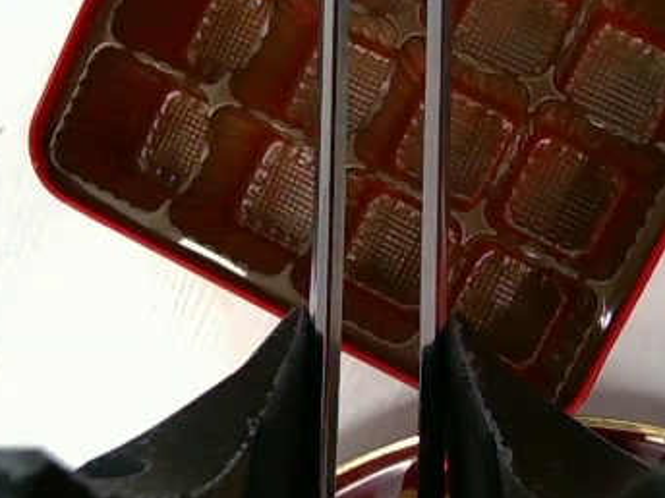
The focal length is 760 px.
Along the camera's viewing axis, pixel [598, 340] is 205 mm out.
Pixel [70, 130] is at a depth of 245 mm.
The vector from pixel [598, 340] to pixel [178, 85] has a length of 168 mm.
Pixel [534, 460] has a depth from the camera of 78 mm.
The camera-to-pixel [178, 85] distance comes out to 274 mm.
